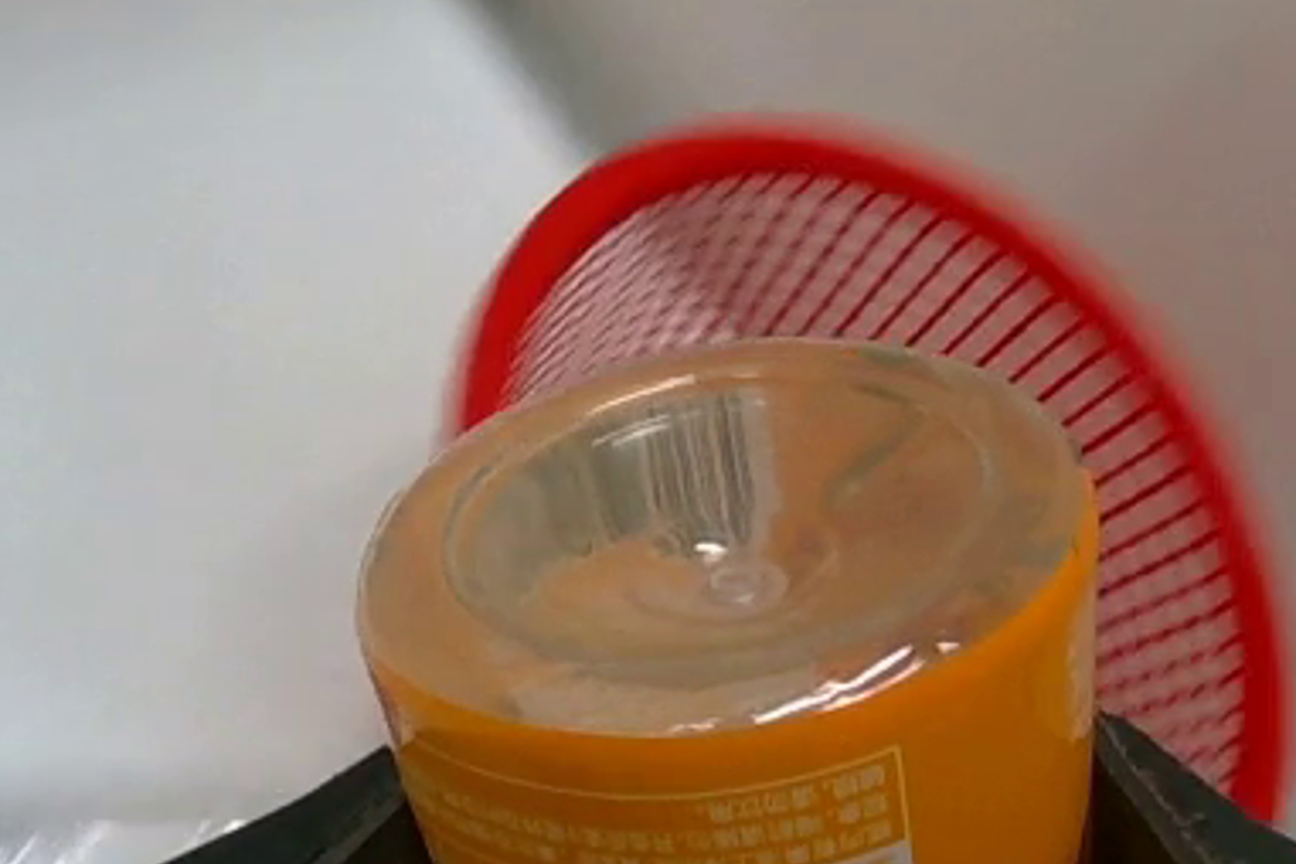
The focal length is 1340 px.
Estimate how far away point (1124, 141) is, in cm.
53.8
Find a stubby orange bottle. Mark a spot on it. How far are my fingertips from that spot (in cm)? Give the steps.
Where the fingertips would meet: at (790, 738), depth ≈ 14.9 cm
Stubby orange bottle: at (746, 780), depth ≈ 8.5 cm
Forward = object depth − fingertip depth = 8.5 − 14.9 = -6.4 cm
Right of the fingertips ≈ 0.0 cm
Down from the fingertips ≈ -0.5 cm
Distance = √(forward² + right² + down²) = √((-6.4)² + 0.0² + (-0.5)²) = 6.4 cm
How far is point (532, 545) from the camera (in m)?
0.11
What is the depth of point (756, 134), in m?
0.37
